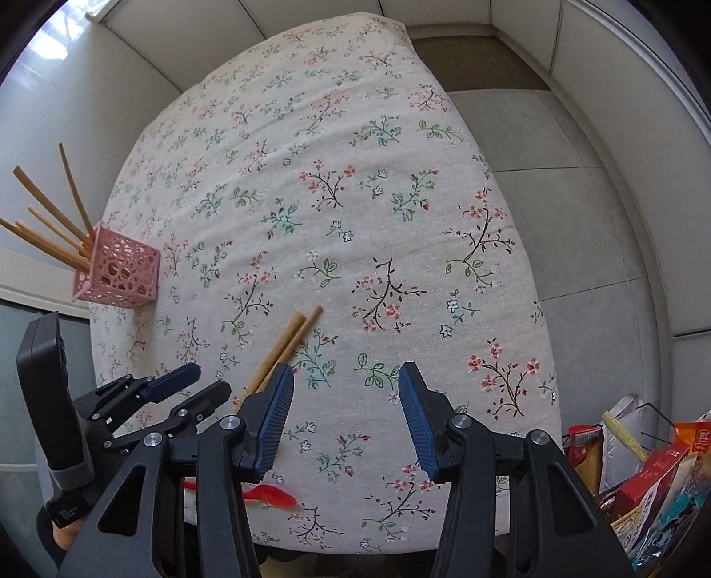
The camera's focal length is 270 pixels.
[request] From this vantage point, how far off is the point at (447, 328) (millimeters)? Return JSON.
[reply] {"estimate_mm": 184}
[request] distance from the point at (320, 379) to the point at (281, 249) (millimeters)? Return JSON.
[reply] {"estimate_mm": 116}
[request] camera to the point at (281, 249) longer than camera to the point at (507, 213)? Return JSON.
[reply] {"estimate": true}
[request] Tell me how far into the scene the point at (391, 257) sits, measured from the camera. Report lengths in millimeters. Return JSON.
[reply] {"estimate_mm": 204}
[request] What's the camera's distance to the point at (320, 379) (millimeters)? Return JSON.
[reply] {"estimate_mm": 205}
